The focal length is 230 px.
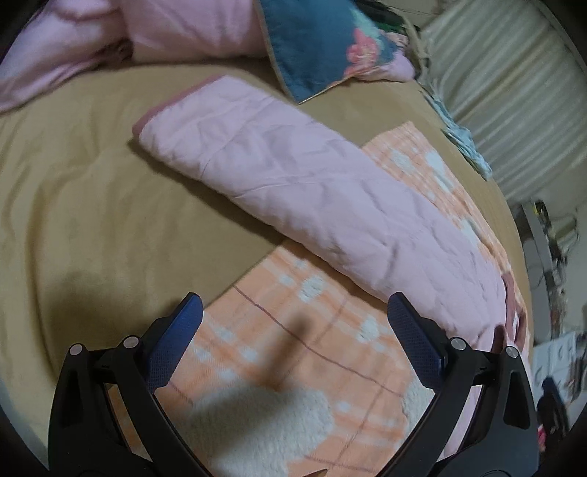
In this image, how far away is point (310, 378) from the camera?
4.95 inches

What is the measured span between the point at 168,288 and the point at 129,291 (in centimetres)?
2.6

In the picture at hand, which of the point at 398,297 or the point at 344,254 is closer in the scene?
the point at 398,297

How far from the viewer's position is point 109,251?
10.8cm

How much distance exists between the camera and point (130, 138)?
14.2 centimetres

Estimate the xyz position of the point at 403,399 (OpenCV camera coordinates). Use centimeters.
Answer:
(9.5, 14.4, 14.0)

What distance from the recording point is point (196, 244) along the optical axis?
13.9cm

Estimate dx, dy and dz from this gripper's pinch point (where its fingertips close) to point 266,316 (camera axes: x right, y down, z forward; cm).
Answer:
(-1.7, 1.7, 0.3)

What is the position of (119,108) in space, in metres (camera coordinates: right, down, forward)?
(-0.168, -0.121, 0.144)

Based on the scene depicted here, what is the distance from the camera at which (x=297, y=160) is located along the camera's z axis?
6.57 inches

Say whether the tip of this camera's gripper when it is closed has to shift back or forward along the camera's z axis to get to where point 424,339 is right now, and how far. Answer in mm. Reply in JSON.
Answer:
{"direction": "back", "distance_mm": 59}

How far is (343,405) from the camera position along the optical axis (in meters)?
0.122

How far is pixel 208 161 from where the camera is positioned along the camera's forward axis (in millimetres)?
137

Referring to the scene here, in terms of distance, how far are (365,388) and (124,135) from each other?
28.2cm

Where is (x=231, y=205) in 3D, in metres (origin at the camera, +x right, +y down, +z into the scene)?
(-0.046, -0.021, 0.162)

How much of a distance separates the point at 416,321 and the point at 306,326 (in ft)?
0.258

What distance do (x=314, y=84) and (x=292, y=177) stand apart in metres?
0.215

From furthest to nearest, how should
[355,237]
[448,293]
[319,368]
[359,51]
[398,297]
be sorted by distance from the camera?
[359,51]
[448,293]
[355,237]
[319,368]
[398,297]

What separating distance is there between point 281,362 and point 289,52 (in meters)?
0.332

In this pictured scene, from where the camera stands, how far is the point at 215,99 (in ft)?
0.523

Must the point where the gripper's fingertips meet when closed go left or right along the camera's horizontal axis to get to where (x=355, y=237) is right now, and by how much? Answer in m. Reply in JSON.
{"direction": "right", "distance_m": 0.045}

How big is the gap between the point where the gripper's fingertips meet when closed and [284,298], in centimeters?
1.8

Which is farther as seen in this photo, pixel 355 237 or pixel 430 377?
pixel 355 237

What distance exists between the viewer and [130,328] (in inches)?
3.83

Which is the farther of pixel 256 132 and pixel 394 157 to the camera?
pixel 394 157

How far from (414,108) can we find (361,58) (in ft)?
1.387

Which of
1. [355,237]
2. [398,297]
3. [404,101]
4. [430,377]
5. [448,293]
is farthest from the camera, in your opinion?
[404,101]
